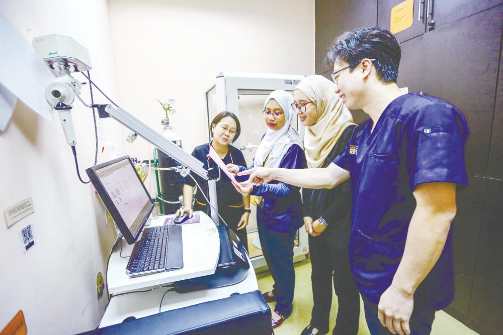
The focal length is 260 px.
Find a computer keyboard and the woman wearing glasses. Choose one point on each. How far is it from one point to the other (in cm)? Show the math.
Computer keyboard: pixel (149, 252), depth: about 121.6 cm
Woman wearing glasses: pixel (277, 200), depth: about 178.3 cm
Offset across the image: about 66.6 cm
Depth offset = 178.3 - 121.6 = 56.7 cm
Distance = sqrt(offset across the image^2 + depth offset^2) = sqrt(66.6^2 + 56.7^2) = 87.5 cm
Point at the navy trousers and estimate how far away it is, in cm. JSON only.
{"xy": [280, 265], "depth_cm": 184.7}
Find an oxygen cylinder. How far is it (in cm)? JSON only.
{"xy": [169, 176], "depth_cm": 228.7}
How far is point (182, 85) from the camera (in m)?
2.717
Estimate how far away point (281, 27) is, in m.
3.020
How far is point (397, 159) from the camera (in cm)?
100.6
